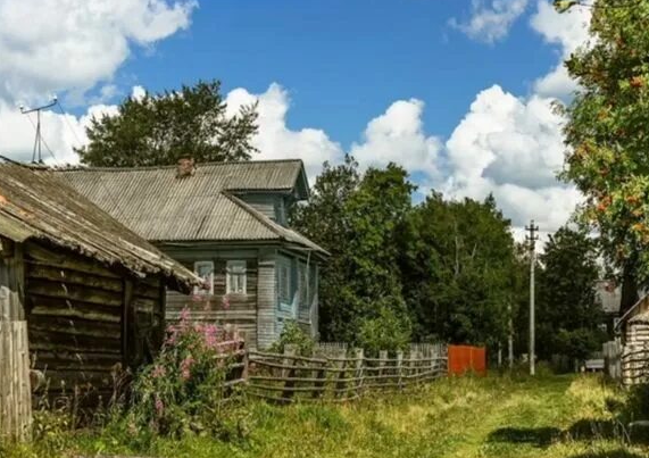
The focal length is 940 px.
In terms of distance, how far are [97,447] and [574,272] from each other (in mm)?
56284

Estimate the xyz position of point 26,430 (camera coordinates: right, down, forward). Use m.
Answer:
(-3.42, 2.31, 11.00)

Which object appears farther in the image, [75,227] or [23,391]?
[75,227]

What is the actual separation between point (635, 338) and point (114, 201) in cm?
2368

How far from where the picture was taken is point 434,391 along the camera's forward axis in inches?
1079

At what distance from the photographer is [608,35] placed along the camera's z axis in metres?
21.9

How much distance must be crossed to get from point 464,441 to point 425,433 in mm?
940

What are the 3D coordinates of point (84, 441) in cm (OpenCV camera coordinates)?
(-302, 268, 1206)

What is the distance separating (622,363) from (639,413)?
12.0 m

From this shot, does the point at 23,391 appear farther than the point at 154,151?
No

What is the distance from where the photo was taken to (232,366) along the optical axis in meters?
15.4

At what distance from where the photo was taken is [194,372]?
45.4ft

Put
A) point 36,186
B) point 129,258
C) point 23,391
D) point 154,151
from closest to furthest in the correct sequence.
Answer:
point 23,391 < point 129,258 < point 36,186 < point 154,151

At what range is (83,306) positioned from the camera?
1406 cm

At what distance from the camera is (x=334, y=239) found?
173 feet

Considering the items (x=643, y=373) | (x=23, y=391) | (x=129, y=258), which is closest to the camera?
(x=23, y=391)

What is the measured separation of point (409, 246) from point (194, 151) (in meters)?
13.7

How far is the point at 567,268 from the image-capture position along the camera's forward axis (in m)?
64.3

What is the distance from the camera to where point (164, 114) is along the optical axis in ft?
184

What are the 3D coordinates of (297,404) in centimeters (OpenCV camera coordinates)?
(-51, 330, 1790)

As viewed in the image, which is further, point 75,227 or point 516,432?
point 516,432

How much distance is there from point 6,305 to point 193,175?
25.5 m

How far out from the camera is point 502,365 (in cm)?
6013
